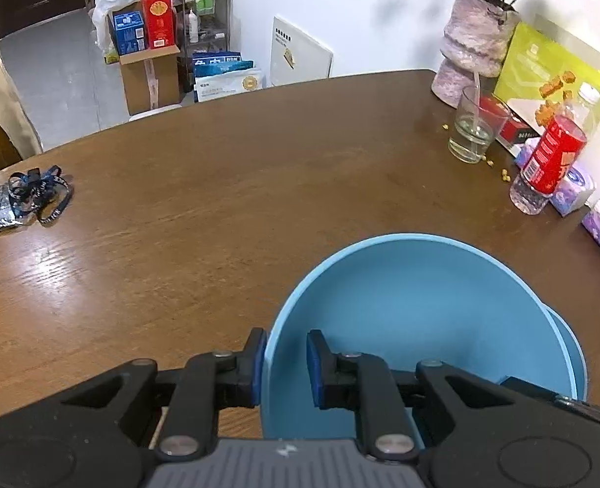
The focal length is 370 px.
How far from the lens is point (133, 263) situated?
373mm

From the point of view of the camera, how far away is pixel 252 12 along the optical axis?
4.880ft

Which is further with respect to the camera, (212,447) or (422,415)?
(422,415)

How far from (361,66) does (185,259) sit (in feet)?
2.959

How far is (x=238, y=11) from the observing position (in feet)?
5.239

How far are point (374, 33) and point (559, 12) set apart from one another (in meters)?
0.567

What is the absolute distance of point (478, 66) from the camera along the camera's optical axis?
57.0cm

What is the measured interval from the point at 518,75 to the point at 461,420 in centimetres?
70.4

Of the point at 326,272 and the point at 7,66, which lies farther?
the point at 7,66

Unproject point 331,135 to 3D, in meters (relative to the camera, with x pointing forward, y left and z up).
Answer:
(0.549, -0.048, 0.166)

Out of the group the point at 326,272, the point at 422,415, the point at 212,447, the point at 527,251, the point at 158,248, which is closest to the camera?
the point at 212,447

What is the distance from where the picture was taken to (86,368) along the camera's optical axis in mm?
295

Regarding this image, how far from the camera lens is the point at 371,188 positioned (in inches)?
19.10

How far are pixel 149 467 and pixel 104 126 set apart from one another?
6.729 ft

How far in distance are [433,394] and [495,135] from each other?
54.7cm

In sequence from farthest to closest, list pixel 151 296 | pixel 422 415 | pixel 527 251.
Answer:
1. pixel 527 251
2. pixel 151 296
3. pixel 422 415

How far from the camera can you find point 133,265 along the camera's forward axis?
1.221 ft

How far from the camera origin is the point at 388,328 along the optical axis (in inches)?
7.40

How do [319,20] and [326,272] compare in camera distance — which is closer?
[326,272]

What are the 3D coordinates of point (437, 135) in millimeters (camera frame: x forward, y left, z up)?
(592, -240, 188)

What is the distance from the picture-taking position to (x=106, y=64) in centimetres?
217.8

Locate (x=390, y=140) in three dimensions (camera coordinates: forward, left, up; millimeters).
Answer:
(560, -144, 164)

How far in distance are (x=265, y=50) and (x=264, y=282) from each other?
1470mm
